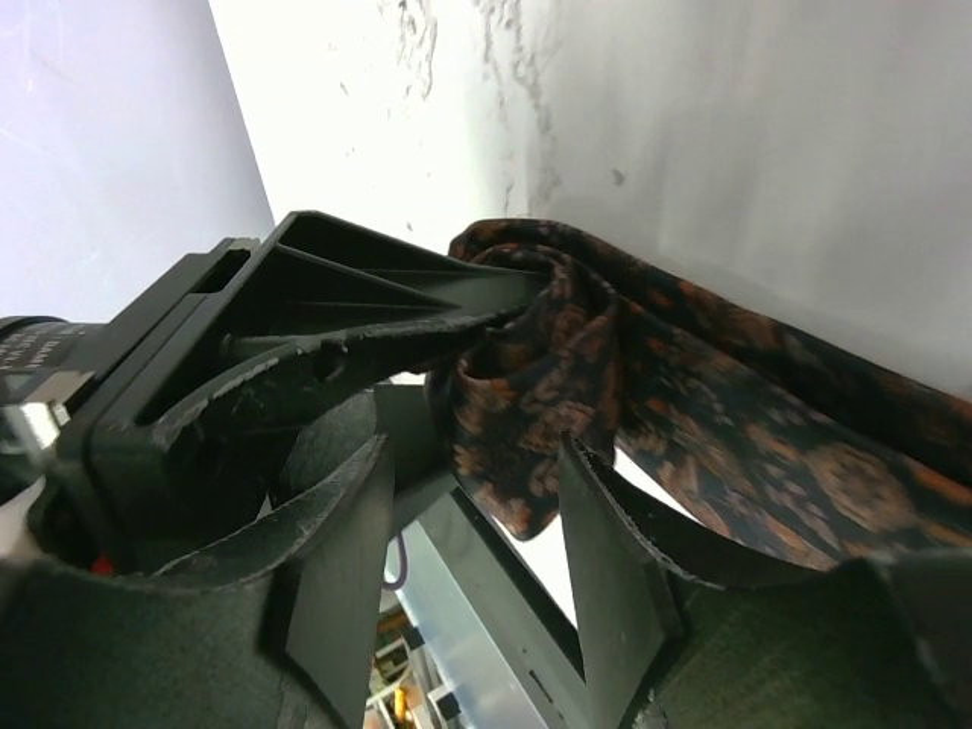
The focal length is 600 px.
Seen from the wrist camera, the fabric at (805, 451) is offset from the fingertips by 6.8 cm right.
